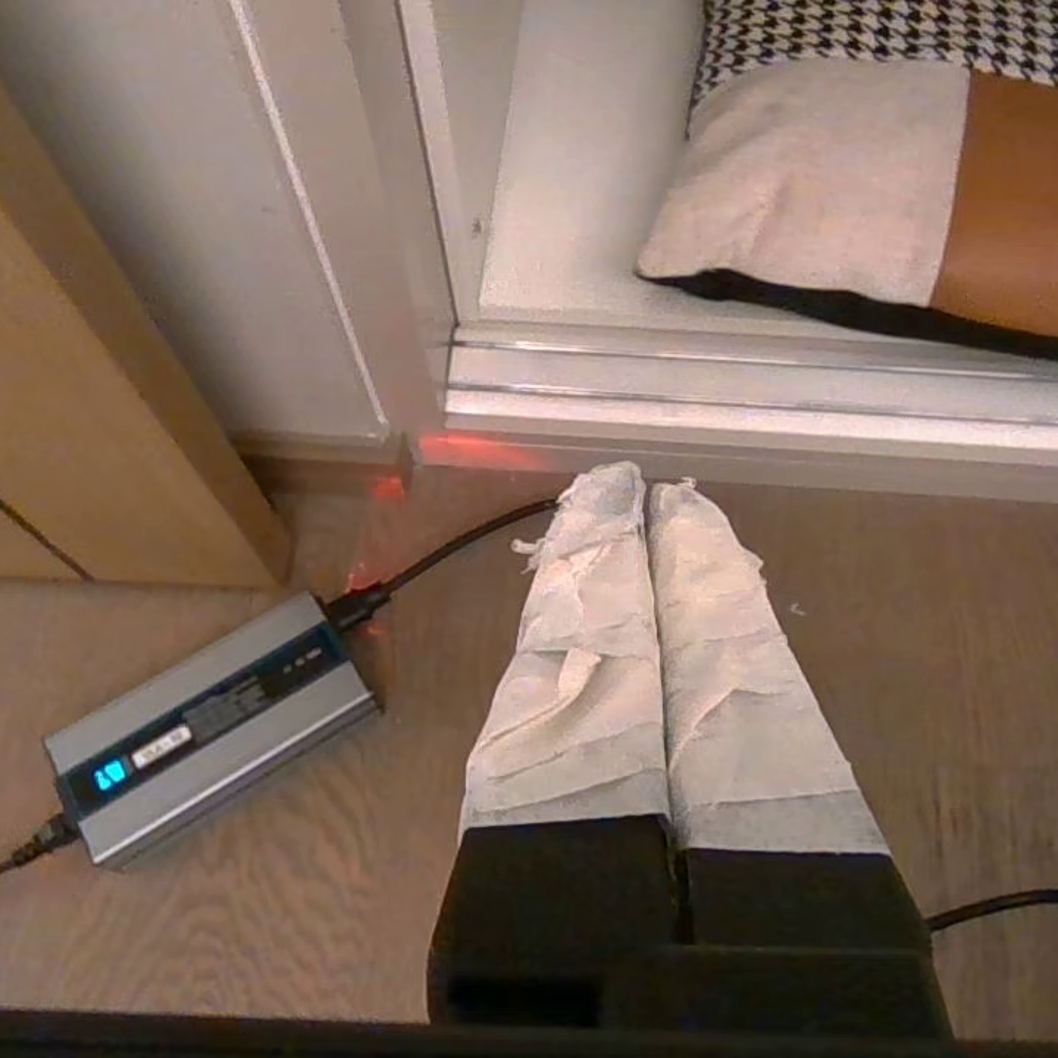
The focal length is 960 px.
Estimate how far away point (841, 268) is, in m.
0.668
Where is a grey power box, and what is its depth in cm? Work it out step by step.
Location: (265, 695)
Opposite edges: (68, 812), (346, 653)
Size in the image = √((346 − 68)² + (812 − 653)²) = 320 px
Real size ≈ 21.0 cm
Depth = focal length × real size ÷ size in the image = 960 × 21.0 ÷ 320 = 63.0 cm
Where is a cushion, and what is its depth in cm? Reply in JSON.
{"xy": [936, 188], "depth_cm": 66.0}
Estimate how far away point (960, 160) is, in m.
0.665
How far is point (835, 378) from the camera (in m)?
0.750
